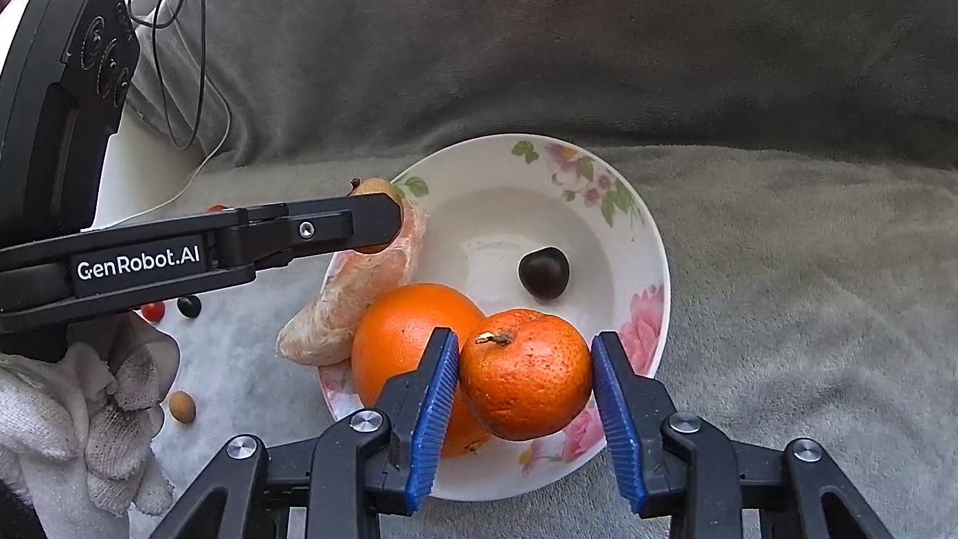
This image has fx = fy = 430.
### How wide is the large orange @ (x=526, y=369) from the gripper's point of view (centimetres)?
around 3.5 centimetres

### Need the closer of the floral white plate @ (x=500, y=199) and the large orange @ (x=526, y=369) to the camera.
the large orange

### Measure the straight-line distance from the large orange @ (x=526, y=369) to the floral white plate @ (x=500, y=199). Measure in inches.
around 5.1 inches

